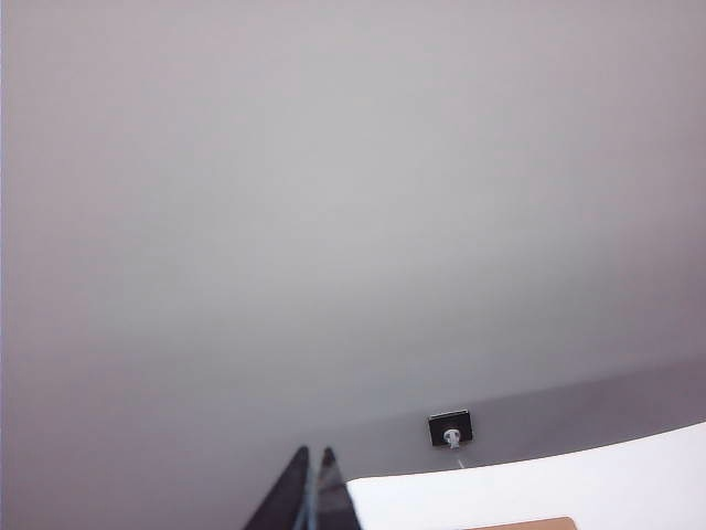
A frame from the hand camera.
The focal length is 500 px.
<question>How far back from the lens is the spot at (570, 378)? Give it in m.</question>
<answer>0.991 m</answer>
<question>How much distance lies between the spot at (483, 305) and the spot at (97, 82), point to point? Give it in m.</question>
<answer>0.712 m</answer>
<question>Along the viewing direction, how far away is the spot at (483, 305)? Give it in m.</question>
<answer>0.909 m</answer>
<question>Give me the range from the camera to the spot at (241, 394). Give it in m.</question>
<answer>0.973 m</answer>
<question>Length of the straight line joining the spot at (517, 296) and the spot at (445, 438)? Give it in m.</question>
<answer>0.352 m</answer>
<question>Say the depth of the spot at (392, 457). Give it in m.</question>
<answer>1.075 m</answer>
